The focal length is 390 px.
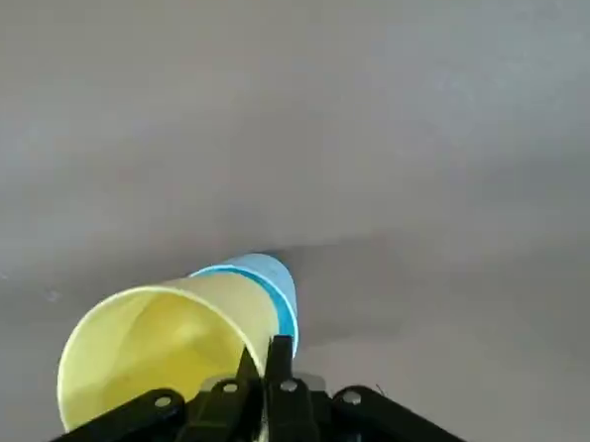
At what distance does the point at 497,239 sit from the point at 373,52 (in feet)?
0.523

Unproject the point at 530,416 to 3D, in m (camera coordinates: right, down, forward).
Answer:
(0.175, 0.146, 0.286)

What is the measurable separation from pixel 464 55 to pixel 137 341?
268 millimetres

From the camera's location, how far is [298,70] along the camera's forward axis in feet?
0.902

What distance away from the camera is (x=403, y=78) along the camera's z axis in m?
0.268

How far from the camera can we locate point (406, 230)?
0.919ft

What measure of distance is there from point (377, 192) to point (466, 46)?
117 mm

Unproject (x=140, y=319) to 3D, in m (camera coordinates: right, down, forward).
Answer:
(-0.072, 0.046, 0.179)

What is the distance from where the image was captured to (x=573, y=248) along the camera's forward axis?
0.880ft

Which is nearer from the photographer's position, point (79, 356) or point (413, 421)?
point (413, 421)

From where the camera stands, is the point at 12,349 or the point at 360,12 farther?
the point at 12,349

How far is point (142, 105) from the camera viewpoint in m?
0.291

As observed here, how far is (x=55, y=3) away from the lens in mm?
289

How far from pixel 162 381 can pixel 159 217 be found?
0.149 m

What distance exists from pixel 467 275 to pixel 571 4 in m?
0.192

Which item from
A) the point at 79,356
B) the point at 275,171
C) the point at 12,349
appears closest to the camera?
the point at 79,356

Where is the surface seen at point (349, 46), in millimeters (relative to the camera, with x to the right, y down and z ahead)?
(38, -124, 269)

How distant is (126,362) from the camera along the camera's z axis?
168 millimetres

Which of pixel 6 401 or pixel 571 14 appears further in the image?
pixel 6 401

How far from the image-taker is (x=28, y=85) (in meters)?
0.299

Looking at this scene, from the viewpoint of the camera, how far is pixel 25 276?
0.320m

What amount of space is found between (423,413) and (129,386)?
227 millimetres

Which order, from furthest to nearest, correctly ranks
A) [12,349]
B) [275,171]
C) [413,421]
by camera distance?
[12,349] → [275,171] → [413,421]
